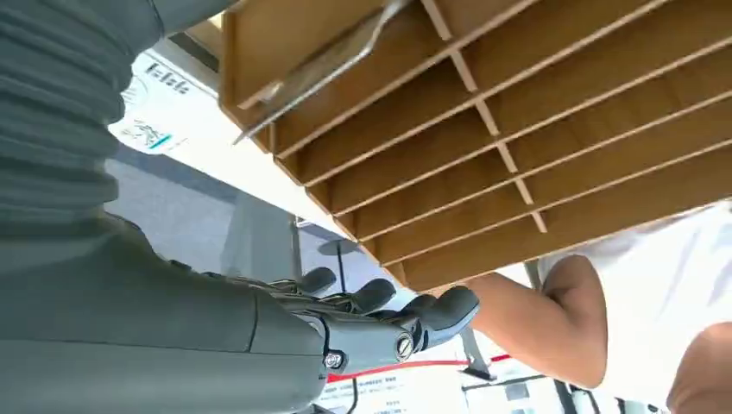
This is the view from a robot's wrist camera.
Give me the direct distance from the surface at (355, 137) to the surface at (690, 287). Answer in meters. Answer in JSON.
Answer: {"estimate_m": 0.663}
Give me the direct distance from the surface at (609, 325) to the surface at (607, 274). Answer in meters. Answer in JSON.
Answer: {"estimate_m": 0.079}
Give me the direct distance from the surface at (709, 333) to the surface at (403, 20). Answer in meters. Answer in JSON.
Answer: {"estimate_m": 0.707}
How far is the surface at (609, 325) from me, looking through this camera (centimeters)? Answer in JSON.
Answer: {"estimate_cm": 57.9}
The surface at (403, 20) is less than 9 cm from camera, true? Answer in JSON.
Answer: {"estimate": false}
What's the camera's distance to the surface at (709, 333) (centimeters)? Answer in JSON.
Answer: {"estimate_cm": 57.1}
